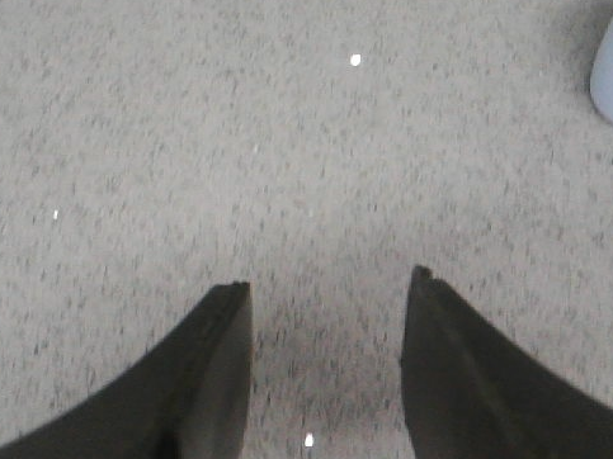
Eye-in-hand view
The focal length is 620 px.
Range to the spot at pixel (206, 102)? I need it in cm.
36.6 cm
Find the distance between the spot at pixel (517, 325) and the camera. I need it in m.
0.321 m
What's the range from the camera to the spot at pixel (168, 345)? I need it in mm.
94 mm
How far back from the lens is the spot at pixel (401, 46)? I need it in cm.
37.5 cm
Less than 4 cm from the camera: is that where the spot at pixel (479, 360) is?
no
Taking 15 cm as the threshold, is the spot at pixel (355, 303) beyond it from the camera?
yes
